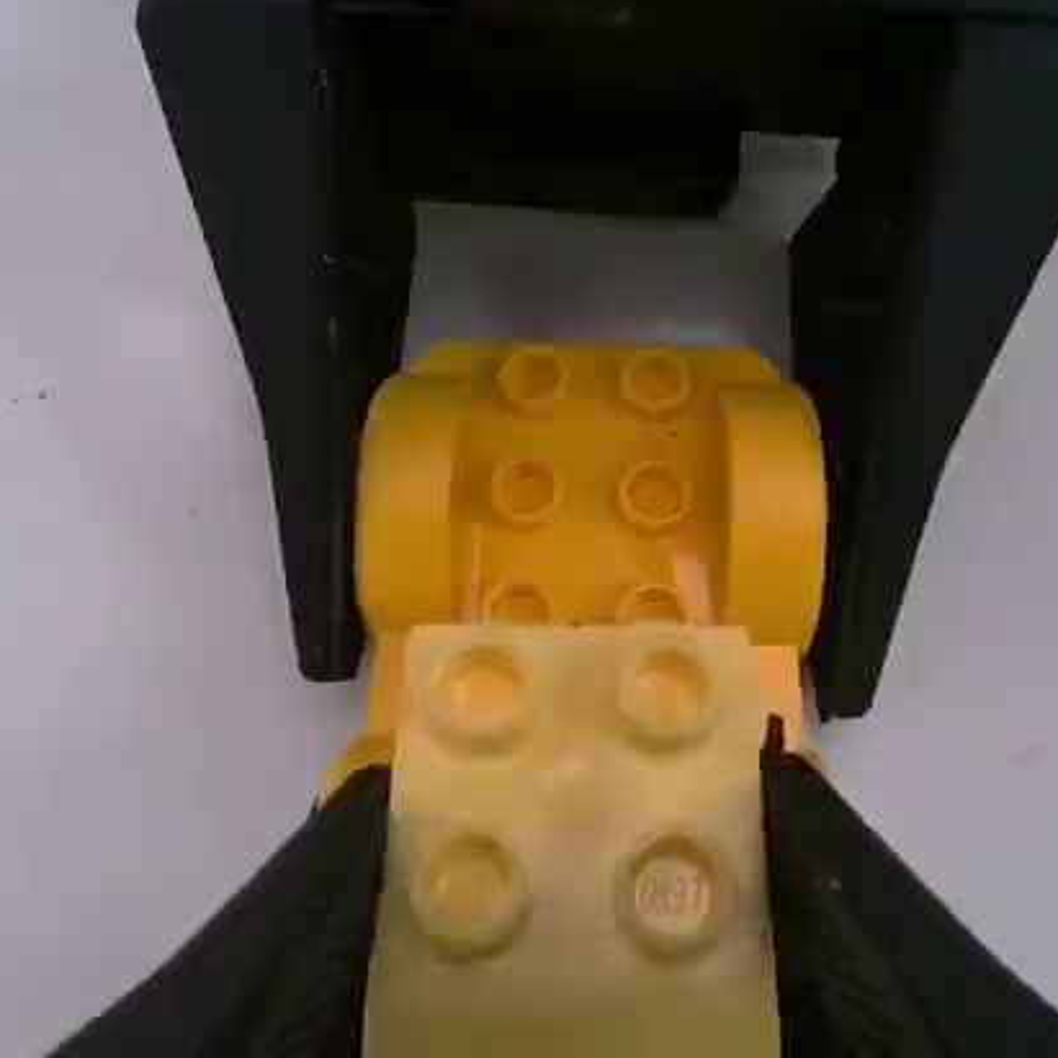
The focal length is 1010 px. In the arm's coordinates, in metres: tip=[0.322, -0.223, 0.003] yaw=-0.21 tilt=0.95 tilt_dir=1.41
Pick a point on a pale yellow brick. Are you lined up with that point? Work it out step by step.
Pale yellow brick: pixel (567, 840)
Going straight down, the gripper lands at: (580, 814)
Gap right in the picture ~ 0.000 m
Gap up in the picture ~ -0.003 m
Picture right, in the arm's axes = (cos(yaw), sin(yaw)) = (cos(-0.21), sin(-0.21)) = (0.978, -0.208)
Picture up, in the arm's axes = (-sin(yaw), cos(yaw)) = (0.208, 0.978)
Move = gap right * picture right + gap up * picture up = 0.000 * (0.978, -0.208) + (-0.003) * (0.208, 0.978) = (-0.001, -0.003) m
Goal = tip + move = (0.322, -0.223) + (-0.001, -0.003) = (0.321, -0.226) m
Length of the move = sqrt((-0.001)**2 + (-0.003)**2) = 0.003 m
Lined up (within 0.02 m)? 0.003 < 0.02, so yes
